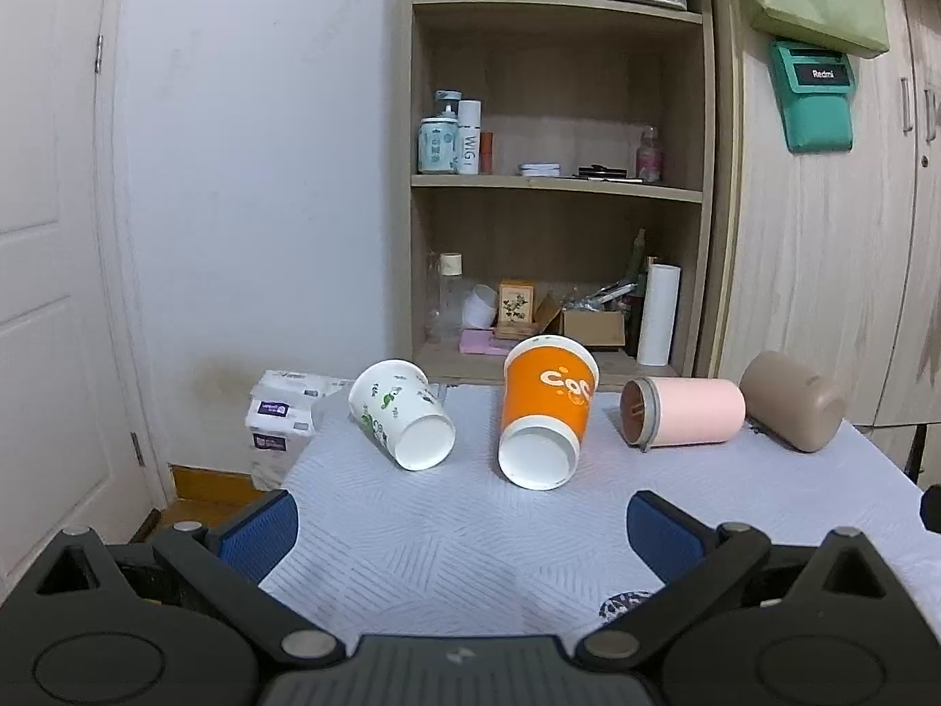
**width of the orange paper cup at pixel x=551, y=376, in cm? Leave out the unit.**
6.8

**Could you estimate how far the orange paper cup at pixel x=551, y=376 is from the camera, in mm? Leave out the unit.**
419

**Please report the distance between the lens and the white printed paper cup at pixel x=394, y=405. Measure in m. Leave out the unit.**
0.404

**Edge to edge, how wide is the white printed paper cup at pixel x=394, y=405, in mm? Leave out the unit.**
59

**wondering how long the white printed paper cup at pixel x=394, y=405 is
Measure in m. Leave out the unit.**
0.100

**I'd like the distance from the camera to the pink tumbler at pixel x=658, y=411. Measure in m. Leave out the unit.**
0.415

